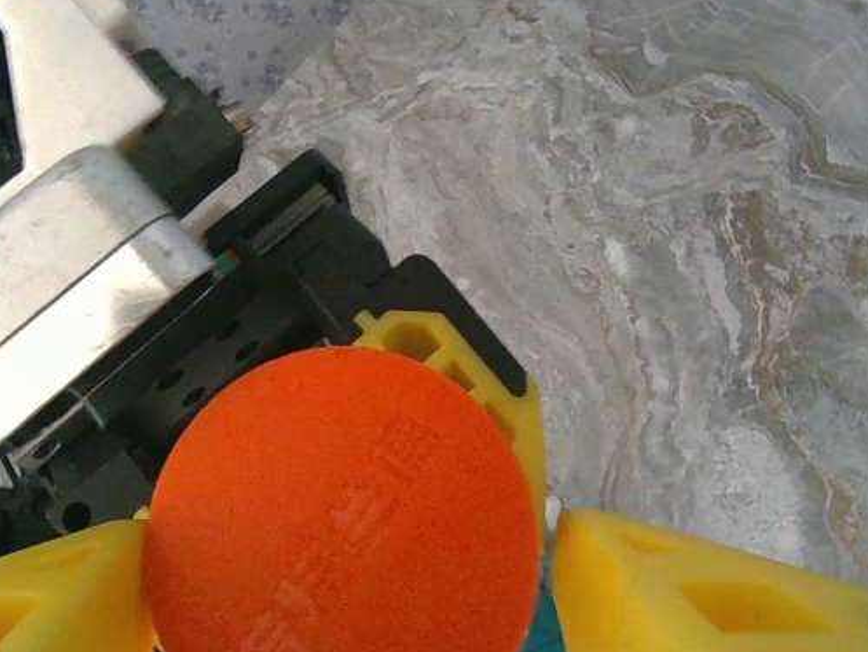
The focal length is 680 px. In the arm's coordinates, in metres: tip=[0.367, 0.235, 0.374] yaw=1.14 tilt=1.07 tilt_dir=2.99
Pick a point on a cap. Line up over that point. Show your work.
Cap: at (344, 527)
Going straight down, the gripper lands at: (357, 547)
Error right in the picture ≈ 0.005 m
Error up in the picture ≈ 0.000 m
Picture right, in the arm's axes = (cos(yaw), sin(yaw)) = (cos(1.14), sin(1.14)) = (0.418, 0.909)
Picture up, in the arm's axes = (-sin(yaw), cos(yaw)) = (-0.909, 0.418)
Move = error right × picture right + error up × picture up = 0.005 × (0.418, 0.909) + 0.000 × (-0.909, 0.418) = (0.002, 0.005) m
New position = tip + move = (0.367, 0.235) + (0.002, 0.005) = (0.369, 0.240) m
Length of the move = √(0.002² + 0.005²) = 0.005 m
Lined up already (within 0.02 m)? 0.005 < 0.02, so yes
